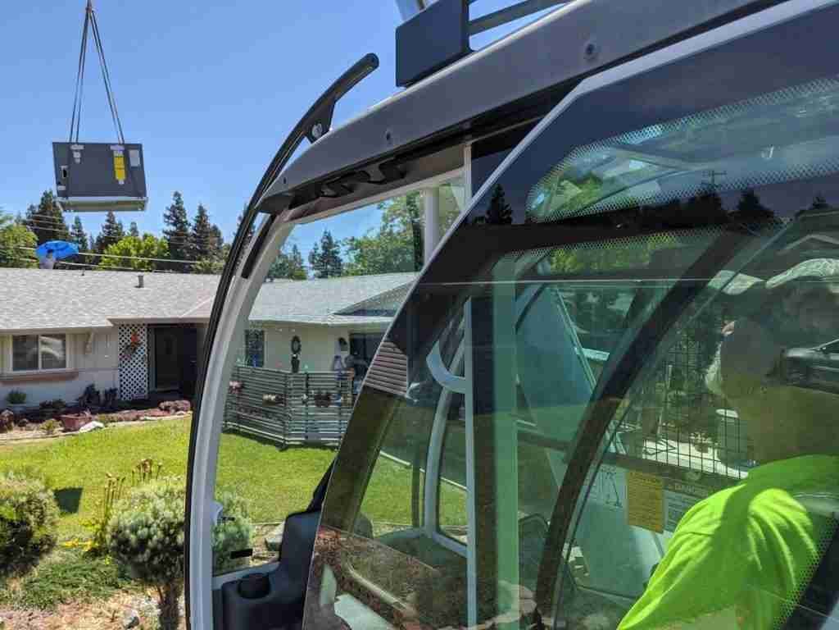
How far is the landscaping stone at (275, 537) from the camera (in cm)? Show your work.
Edges: (279, 523), (274, 552)
True size ≈ 13.5 cm
Size in the image = √((279 - 274)² + (552 - 523)²) = 29 px
Focal length ≈ 660 px
Distance from the camera = focal length × true size / size in the image = 660 × 13.5 / 29 = 307.2 cm
